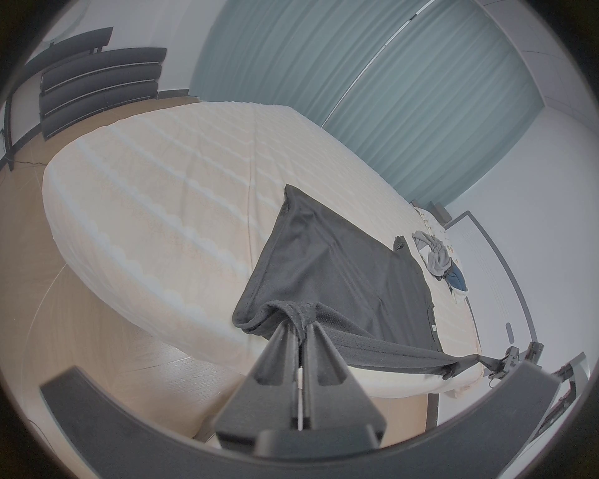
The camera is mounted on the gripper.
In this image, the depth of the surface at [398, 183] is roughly 154.4 cm.
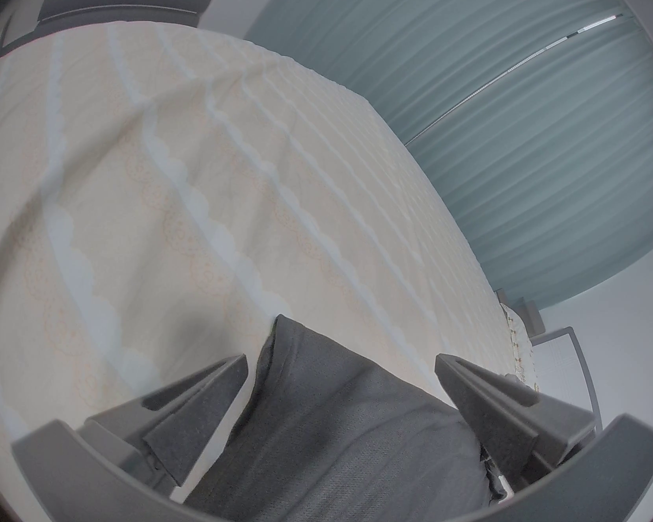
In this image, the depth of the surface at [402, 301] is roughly 22.0 cm.
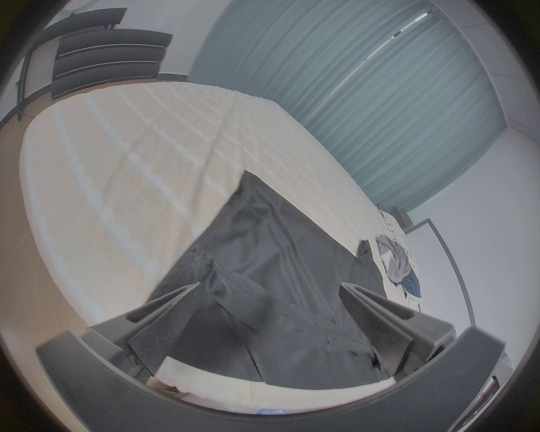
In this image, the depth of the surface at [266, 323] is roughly 14.8 cm.
